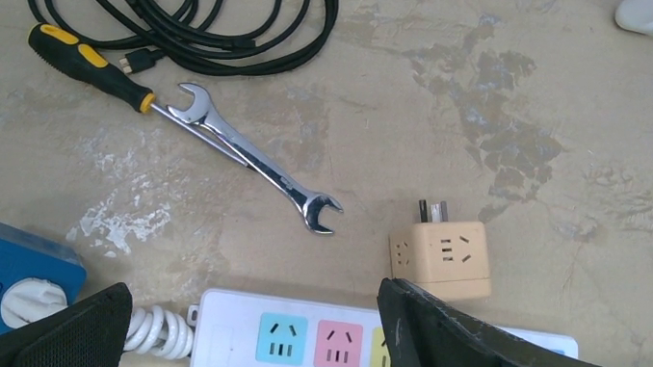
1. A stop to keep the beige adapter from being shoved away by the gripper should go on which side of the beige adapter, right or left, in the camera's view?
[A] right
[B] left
[A]
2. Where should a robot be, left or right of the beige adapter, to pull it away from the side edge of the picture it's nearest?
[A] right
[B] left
[B]
